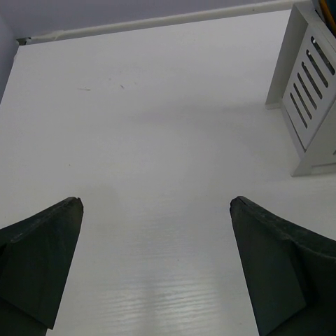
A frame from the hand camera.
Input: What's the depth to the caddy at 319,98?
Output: Approx. 9.1in.
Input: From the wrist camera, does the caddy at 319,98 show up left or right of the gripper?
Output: Right.
